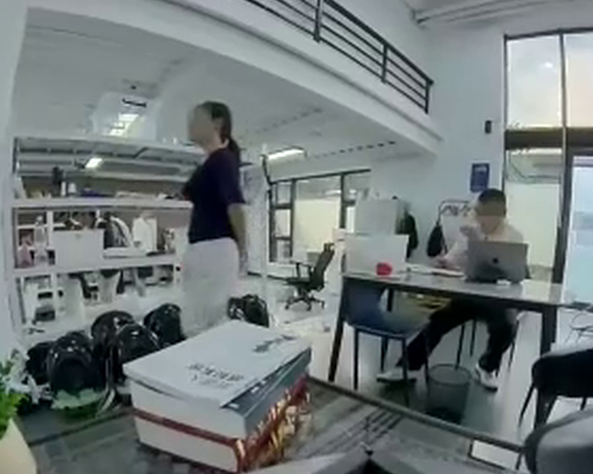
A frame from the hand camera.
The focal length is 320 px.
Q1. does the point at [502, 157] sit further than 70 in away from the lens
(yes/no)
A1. yes

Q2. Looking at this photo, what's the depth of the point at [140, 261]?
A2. 2.328 m

